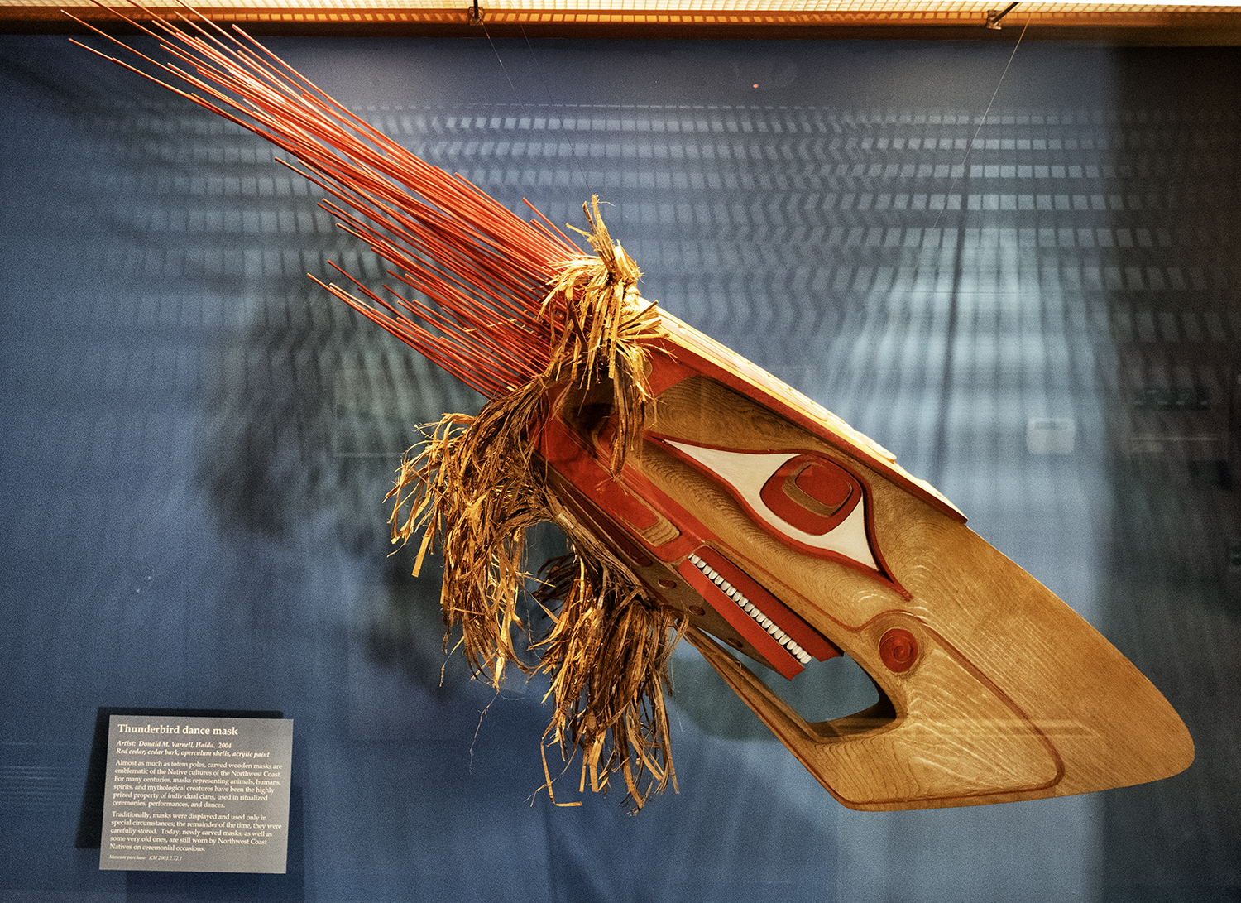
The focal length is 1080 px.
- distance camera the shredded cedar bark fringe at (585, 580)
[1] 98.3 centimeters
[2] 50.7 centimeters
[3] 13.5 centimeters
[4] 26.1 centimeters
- 1
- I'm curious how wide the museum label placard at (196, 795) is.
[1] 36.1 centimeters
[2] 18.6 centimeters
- 2
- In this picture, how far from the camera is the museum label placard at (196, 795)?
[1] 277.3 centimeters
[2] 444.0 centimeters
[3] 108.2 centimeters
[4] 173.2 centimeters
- 3
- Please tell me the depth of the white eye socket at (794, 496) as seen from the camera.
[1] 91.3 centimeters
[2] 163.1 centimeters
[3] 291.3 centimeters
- 1
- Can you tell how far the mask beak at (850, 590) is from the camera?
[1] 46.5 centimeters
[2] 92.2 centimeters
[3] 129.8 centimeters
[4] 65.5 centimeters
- 2
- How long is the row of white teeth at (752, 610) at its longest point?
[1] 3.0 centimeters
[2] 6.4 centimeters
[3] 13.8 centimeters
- 3
